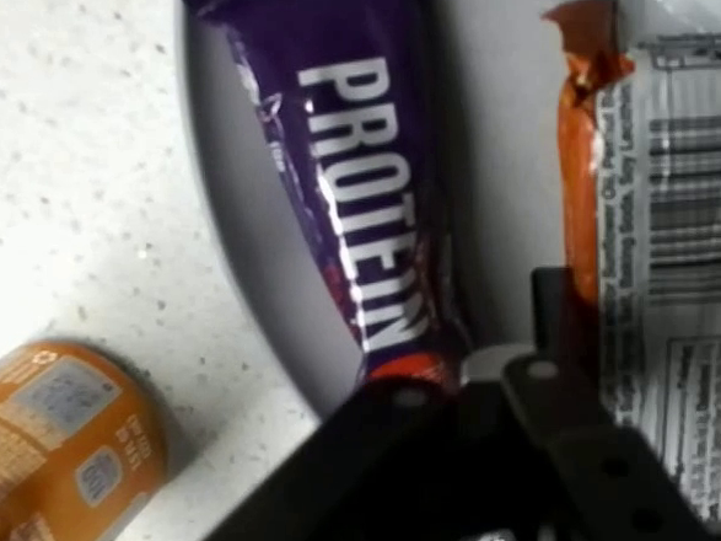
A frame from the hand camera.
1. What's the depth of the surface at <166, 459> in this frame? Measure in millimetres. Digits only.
265
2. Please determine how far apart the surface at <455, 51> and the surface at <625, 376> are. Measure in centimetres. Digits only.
7.8
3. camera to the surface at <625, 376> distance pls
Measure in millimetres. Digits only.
150
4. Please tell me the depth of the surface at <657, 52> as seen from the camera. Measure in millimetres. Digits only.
132
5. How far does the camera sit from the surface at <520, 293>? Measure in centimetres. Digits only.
20.3
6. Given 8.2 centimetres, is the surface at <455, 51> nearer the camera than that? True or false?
False.
